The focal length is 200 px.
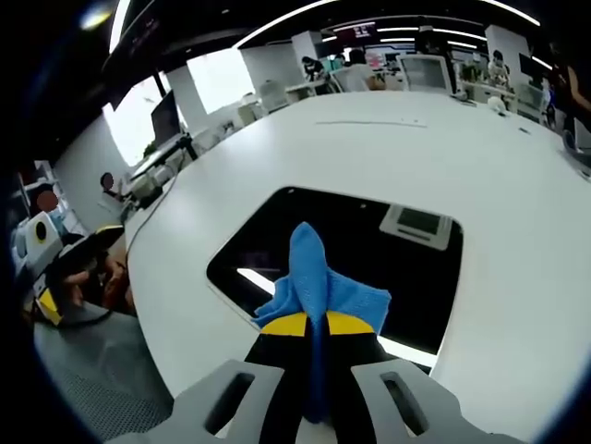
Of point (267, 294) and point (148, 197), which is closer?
point (267, 294)

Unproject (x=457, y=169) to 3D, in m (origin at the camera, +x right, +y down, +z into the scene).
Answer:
(0.212, -0.080, 0.206)

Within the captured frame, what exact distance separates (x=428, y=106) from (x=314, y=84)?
3.565 meters

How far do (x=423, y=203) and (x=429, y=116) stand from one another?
1.305 feet

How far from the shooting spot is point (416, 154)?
0.255 metres

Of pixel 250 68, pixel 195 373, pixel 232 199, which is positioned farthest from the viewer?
pixel 250 68

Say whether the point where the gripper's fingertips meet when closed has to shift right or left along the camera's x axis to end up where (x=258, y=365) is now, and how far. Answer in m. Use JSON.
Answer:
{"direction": "left", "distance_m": 0.029}

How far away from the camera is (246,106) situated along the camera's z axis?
3.587 meters

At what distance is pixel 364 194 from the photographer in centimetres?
21.8

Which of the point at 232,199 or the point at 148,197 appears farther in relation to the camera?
the point at 148,197

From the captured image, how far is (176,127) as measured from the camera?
635 millimetres

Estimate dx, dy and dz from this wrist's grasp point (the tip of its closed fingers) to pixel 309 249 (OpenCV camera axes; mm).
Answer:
(-9, -40, 3)

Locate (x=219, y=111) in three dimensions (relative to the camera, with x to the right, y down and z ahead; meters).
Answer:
(-2.283, -2.999, 4.071)

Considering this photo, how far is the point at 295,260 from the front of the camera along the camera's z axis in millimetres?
130

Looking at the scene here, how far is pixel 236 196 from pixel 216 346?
0.756ft

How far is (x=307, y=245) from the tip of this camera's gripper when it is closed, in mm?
44

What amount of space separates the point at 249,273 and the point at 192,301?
0.253ft

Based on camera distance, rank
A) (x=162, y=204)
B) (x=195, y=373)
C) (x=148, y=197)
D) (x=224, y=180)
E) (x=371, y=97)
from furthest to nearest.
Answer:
(x=371, y=97) → (x=148, y=197) → (x=162, y=204) → (x=224, y=180) → (x=195, y=373)

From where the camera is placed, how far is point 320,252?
13.0 centimetres

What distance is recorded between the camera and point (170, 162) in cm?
118.6

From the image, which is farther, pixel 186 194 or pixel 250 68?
pixel 250 68

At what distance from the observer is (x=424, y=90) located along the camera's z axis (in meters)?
1.143

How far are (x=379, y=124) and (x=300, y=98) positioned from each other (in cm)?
387.1

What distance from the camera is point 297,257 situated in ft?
0.426

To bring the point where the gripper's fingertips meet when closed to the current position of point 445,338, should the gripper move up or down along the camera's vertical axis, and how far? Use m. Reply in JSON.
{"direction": "down", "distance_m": 0.018}

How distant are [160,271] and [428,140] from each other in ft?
1.639

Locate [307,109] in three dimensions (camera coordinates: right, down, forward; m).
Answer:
(0.004, -0.490, 0.713)
